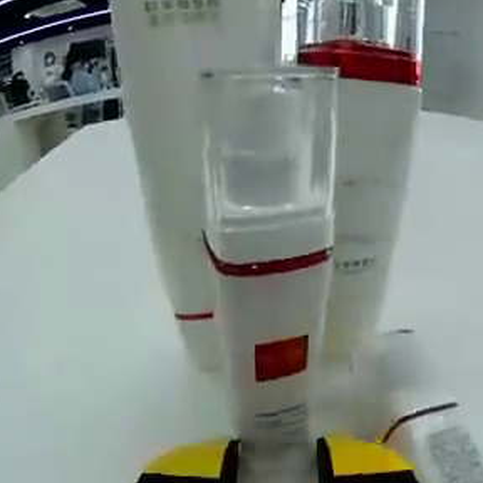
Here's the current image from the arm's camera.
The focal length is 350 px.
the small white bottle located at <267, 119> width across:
2.6 cm
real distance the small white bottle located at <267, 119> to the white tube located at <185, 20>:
5.3 cm
